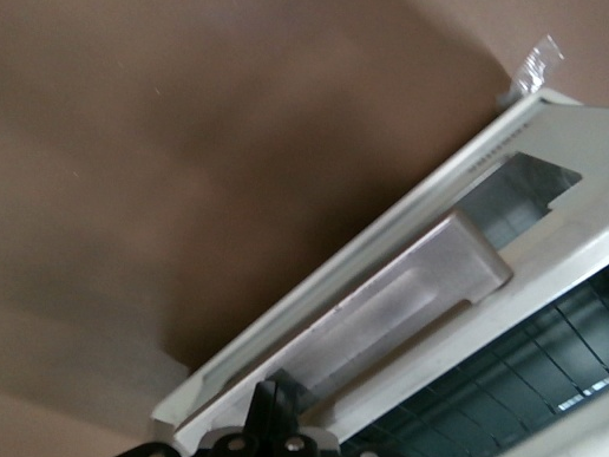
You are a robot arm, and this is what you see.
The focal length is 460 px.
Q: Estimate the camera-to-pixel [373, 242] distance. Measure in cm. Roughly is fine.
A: approximately 30 centimeters
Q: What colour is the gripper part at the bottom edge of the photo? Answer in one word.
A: Black
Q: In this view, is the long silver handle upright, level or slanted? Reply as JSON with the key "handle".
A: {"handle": "slanted"}
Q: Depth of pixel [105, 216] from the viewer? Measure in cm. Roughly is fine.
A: approximately 29 centimeters
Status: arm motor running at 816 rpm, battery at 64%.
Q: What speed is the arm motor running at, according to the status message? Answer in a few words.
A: 816 rpm
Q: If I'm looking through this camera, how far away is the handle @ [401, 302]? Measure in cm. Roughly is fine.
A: approximately 15 centimeters
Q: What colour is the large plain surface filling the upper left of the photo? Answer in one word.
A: Brown
